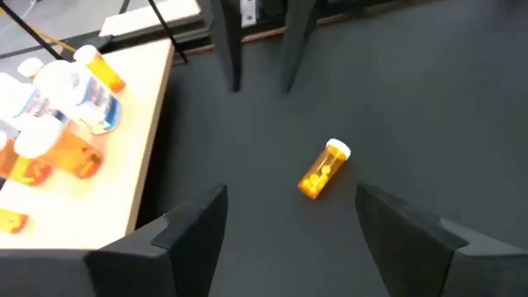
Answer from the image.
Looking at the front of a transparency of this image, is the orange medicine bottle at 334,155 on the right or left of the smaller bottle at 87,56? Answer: right
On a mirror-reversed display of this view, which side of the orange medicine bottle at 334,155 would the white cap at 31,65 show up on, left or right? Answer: right
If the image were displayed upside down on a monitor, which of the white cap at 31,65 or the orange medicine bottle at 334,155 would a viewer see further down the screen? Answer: the white cap
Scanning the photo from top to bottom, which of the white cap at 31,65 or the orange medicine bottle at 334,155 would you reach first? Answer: the white cap
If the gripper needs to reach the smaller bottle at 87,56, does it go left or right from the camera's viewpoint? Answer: left
